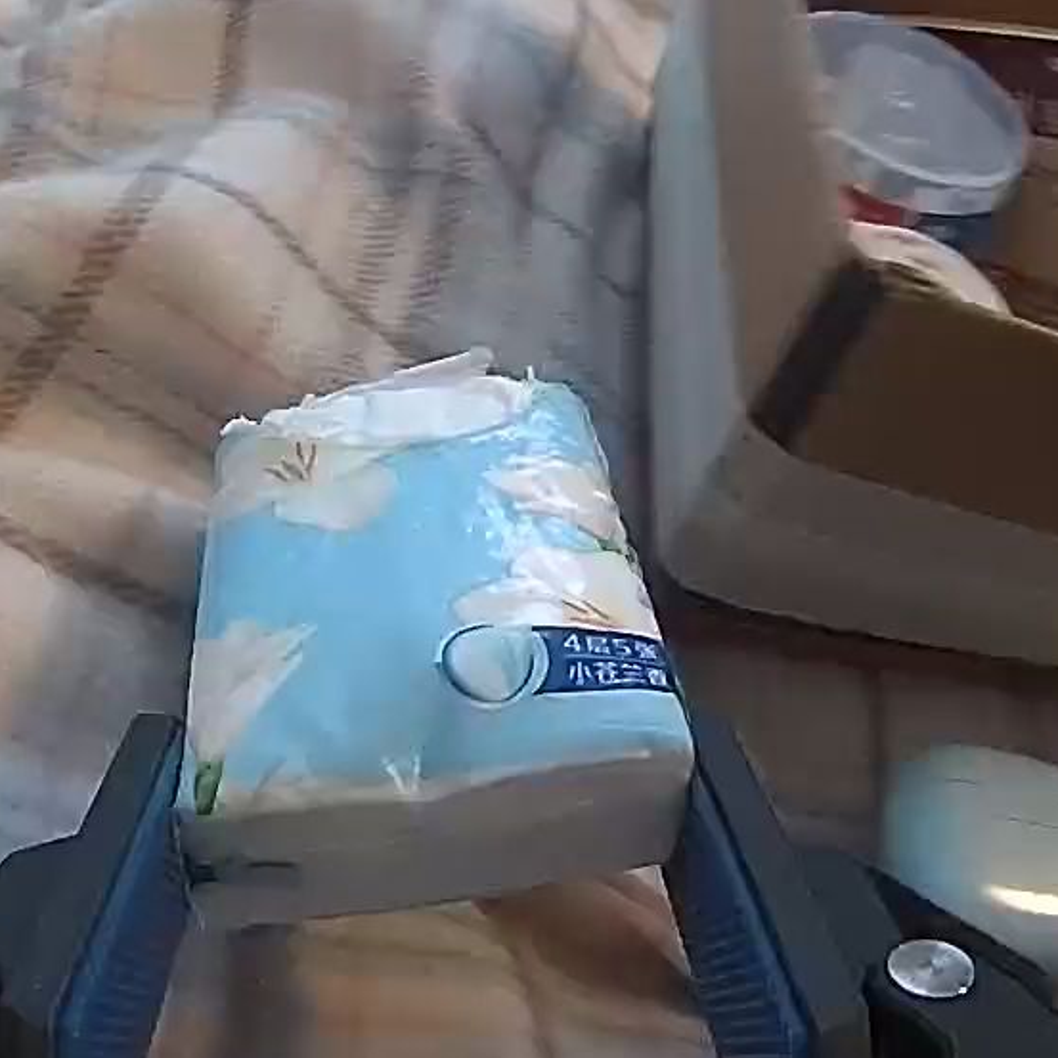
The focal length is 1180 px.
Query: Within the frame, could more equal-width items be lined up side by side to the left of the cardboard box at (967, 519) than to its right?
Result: yes
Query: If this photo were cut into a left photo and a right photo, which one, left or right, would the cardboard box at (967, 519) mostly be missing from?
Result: left
